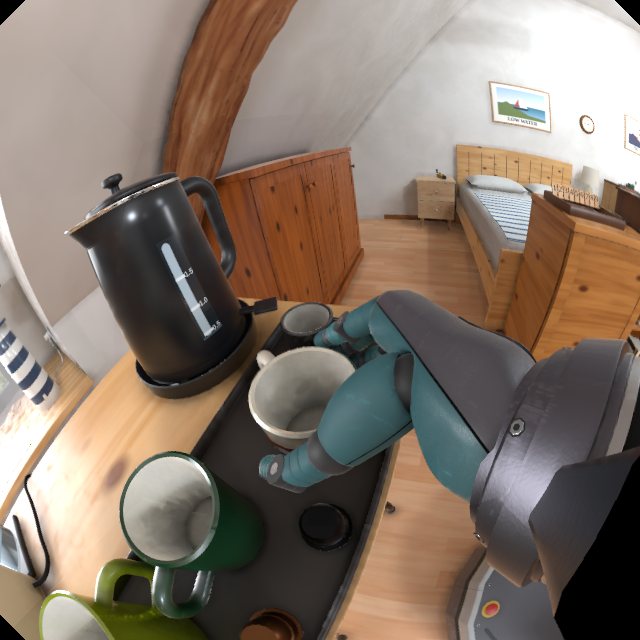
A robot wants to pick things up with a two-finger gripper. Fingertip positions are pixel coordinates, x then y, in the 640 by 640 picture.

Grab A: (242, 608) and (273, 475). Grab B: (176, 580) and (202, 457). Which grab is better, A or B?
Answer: B

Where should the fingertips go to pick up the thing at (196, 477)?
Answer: [[173, 579], [214, 459]]

